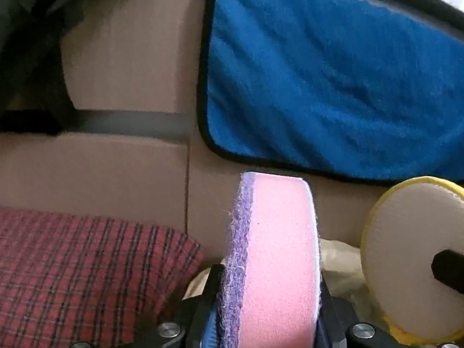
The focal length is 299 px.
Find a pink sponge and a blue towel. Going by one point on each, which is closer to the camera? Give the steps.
Pink sponge: pixel (271, 280), depth: about 8.8 cm
Blue towel: pixel (351, 81), depth: about 24.0 cm
Compare the depths: 8.8 < 24.0
Closer to the camera: pink sponge
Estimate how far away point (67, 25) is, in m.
0.156
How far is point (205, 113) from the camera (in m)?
0.243
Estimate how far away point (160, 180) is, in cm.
28.2
